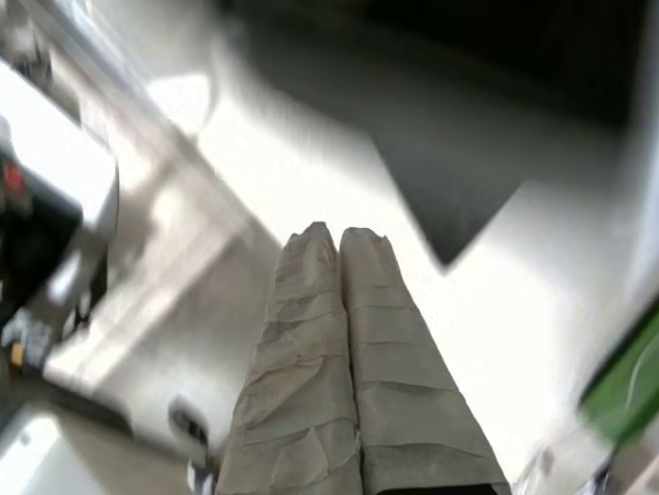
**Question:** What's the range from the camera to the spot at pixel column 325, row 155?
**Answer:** I'd say 48 cm.

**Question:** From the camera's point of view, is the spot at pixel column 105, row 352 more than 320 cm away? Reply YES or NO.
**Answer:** NO

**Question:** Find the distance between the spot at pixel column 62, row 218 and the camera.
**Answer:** About 102 cm.

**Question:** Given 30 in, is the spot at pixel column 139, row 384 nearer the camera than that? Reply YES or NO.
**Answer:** NO

